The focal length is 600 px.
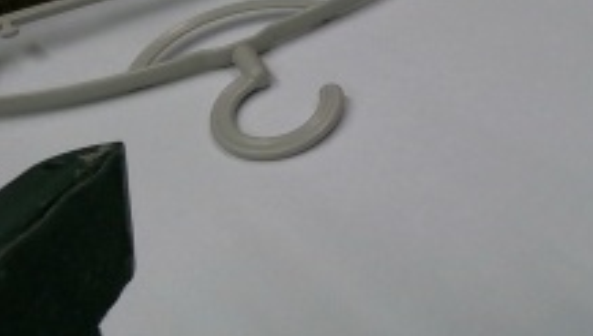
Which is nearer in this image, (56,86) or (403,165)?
(403,165)

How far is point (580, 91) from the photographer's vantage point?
0.865 feet

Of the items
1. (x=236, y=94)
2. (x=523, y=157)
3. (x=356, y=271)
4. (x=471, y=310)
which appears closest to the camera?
(x=471, y=310)

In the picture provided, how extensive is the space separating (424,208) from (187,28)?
0.631 feet

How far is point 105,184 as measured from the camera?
8.6 centimetres

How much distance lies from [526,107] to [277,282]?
0.450 feet

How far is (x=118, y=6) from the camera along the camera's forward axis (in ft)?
1.330

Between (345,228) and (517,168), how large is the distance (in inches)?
2.97

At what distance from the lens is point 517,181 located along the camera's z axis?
0.233 meters

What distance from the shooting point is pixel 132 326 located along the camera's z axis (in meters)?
0.221

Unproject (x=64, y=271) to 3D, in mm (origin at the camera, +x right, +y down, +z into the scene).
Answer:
(-28, 13, 77)

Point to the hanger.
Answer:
(189,47)

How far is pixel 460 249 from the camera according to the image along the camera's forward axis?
0.707 feet

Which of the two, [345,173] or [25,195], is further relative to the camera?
[345,173]

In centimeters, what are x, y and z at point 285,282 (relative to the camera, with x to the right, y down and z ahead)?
(-0.3, 4.1, 22.2)

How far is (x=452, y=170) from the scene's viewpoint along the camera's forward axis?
244 millimetres

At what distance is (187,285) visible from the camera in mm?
229
